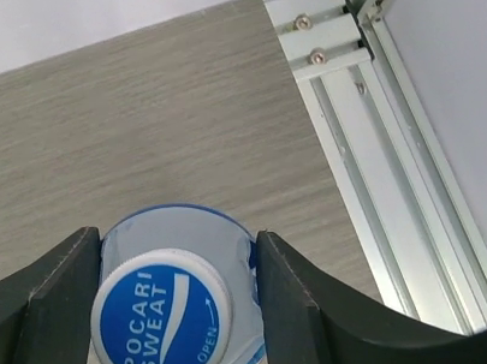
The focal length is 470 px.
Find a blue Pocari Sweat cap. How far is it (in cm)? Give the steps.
Location: (162, 320)
Endpoints: (91, 323), (230, 323)
Span in pixels = 230 - 91 = 139 px
Physical span ≈ 3.5 cm
Depth = focal length · physical span / span in pixels = 470 · 3.5 / 139 = 11.8 cm
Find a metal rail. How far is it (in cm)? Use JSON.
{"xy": [390, 137], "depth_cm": 33.6}
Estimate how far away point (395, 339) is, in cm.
6.4
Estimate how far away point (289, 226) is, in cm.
30.9
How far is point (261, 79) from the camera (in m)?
0.331
